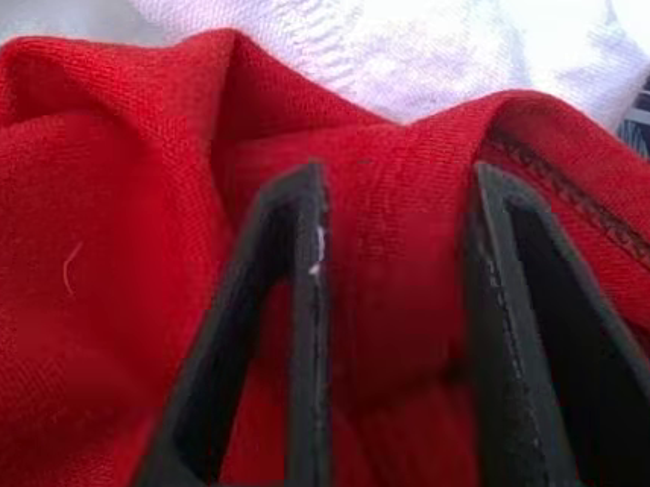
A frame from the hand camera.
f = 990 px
Relative to the camera, the surface at (321, 40) sits at a depth of 14.2 cm.
Measured from the camera, the surface at (353, 26) is 14.2 cm away.
The surface at (353, 194) is at a depth of 12.9 cm.
